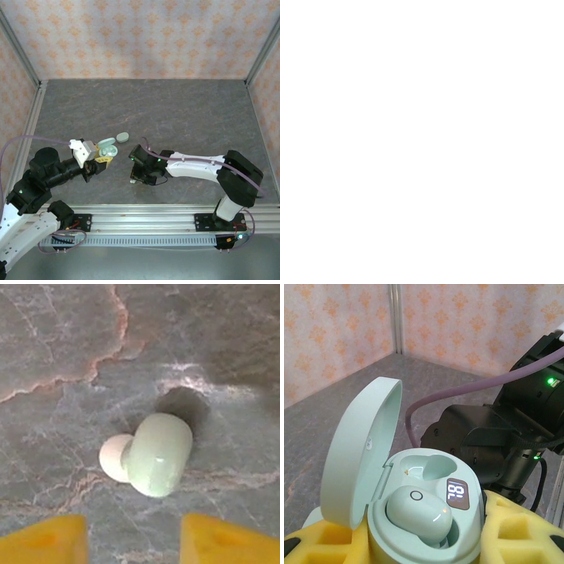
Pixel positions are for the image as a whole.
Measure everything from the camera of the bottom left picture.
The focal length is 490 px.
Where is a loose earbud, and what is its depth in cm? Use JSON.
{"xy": [153, 454], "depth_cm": 11.6}
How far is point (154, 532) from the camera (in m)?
0.143
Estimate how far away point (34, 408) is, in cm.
14.4
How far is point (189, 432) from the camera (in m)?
0.119
